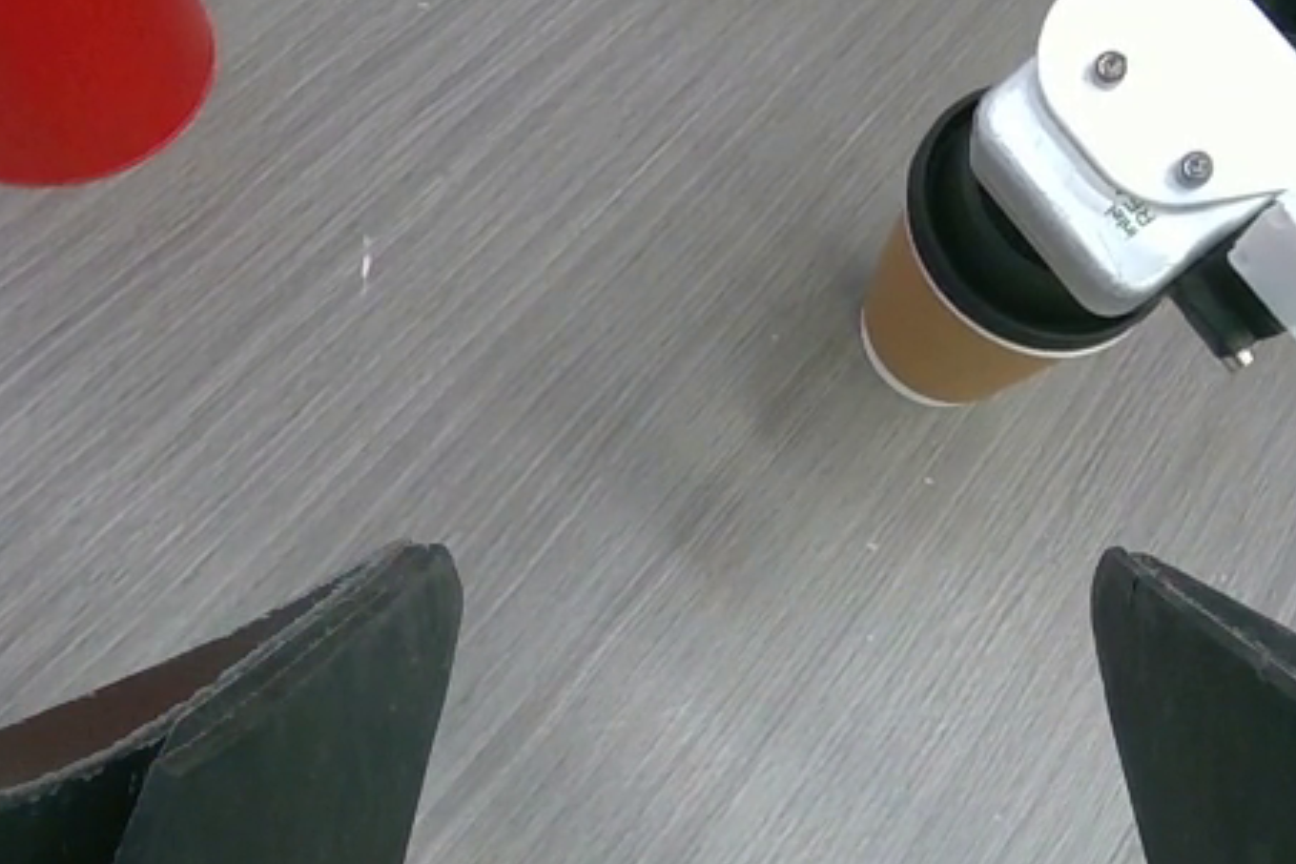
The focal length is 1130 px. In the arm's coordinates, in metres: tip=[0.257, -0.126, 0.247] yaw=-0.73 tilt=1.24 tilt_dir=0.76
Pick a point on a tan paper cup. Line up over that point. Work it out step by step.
Tan paper cup: pixel (916, 316)
Where the gripper would land: (623, 734)
Offset right in the picture: about 0.084 m
Offset up in the picture: about 0.127 m
Picture right, in the arm's axes = (cos(yaw), sin(yaw)) = (cos(-0.73), sin(-0.73)) = (0.745, -0.667)
Picture up, in the arm's axes = (-sin(yaw), cos(yaw)) = (0.667, 0.745)
Move = offset right * picture right + offset up * picture up = 0.084 * (0.745, -0.667) + 0.127 * (0.667, 0.745) = (0.147, 0.039) m
New position = tip + move = (0.257, -0.126) + (0.147, 0.039) = (0.404, -0.087) m
Distance to move = sqrt(0.147^2 + 0.039^2) = 0.152 m
Lined up already (within 0.02 m)? 0.152 >= 0.02, so no
